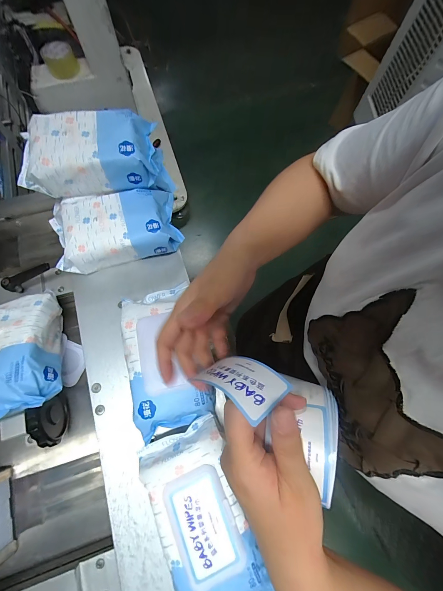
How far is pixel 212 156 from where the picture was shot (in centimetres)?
161.3

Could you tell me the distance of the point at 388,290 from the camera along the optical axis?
202mm

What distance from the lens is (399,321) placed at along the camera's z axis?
196 millimetres

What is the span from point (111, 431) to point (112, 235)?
0.895 feet

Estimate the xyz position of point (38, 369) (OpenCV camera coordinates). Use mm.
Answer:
(-225, 90, 313)

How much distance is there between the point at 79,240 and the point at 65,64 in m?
0.711

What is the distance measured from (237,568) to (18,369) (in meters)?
0.315

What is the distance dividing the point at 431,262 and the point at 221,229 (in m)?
1.502

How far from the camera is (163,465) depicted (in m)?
0.286

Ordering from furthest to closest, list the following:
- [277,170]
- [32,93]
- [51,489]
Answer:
[277,170]
[32,93]
[51,489]

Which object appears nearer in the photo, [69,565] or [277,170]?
[69,565]

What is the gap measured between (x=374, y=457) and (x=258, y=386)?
11.1cm

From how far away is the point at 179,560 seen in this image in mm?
253

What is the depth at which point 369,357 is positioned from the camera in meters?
0.211

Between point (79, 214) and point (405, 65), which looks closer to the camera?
point (79, 214)

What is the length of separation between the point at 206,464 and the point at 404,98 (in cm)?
148.4

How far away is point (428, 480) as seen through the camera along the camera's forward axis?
0.177 m

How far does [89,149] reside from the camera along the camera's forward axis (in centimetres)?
33.3

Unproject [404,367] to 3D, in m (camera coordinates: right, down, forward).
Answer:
(0.140, 0.055, 0.194)

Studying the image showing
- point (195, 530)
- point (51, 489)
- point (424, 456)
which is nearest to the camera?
point (424, 456)

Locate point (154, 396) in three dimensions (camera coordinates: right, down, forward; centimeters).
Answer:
(-7.8, 11.8, 29.9)

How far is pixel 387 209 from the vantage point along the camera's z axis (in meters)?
0.236

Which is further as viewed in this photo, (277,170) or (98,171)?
(277,170)
